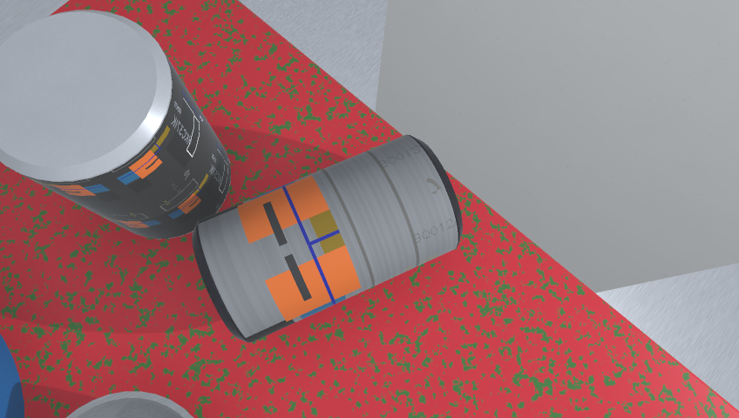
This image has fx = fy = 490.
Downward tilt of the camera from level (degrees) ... 74°
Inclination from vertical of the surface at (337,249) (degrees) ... 64°
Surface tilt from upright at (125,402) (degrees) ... 22°
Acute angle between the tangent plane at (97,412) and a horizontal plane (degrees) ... 68°
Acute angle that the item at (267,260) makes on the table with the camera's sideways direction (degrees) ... 25°
